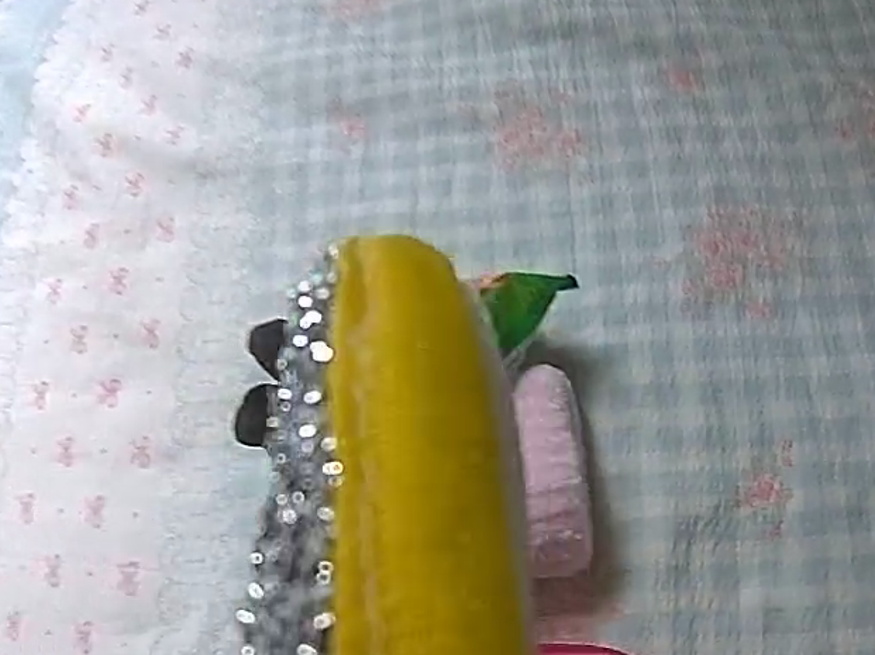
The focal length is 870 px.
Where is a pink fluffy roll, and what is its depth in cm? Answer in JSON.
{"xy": [551, 478], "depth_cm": 30.1}
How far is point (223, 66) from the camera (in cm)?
46.5
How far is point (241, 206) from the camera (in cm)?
43.1
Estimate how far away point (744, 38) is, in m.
0.373
